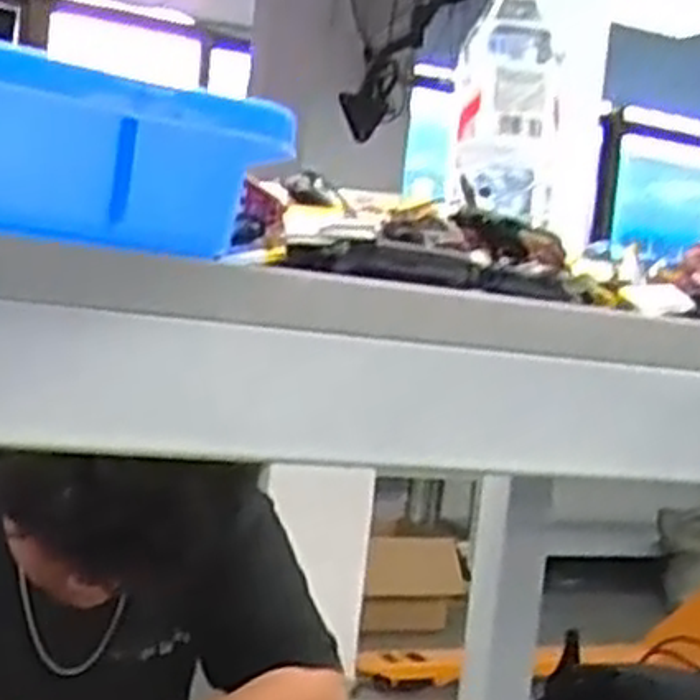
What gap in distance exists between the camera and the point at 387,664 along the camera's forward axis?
9.332 feet

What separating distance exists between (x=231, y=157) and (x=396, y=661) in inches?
105.27

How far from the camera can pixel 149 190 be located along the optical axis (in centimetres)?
30.5

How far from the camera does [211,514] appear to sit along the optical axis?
79.2 centimetres

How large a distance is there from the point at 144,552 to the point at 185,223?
1.724 feet

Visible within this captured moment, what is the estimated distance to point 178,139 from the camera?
0.303 m

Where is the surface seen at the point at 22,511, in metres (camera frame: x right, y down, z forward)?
(-0.227, 0.112, 0.766)

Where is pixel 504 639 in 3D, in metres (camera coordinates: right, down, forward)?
(0.115, 0.216, 0.830)

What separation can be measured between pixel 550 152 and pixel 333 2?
6.695 ft

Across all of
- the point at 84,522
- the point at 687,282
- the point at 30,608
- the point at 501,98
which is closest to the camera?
the point at 687,282

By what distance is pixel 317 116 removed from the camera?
278.9 cm

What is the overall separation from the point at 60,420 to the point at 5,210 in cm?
6.1

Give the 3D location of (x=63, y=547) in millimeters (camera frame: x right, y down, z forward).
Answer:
(-204, 141, 786)

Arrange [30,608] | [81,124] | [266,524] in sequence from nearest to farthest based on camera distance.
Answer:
[81,124], [30,608], [266,524]

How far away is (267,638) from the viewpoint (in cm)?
104.9

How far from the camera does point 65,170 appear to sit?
0.297 m

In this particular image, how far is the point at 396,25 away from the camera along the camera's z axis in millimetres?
2546

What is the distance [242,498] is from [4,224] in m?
0.516

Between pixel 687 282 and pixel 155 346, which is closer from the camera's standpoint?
pixel 155 346

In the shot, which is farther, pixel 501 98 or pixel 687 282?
pixel 501 98

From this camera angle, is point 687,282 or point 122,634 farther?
point 122,634

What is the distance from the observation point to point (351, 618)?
9.154ft

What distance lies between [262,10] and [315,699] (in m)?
2.099
